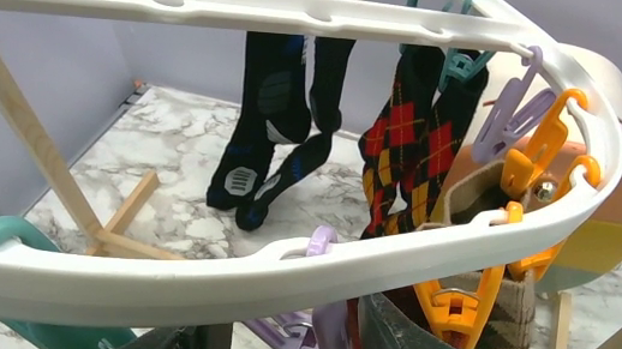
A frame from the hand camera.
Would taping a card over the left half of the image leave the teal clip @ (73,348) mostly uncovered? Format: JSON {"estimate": "no"}
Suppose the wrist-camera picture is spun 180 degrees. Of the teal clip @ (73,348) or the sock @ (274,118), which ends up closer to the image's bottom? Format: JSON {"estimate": "the sock"}
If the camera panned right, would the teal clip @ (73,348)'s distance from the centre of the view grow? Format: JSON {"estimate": "yes"}
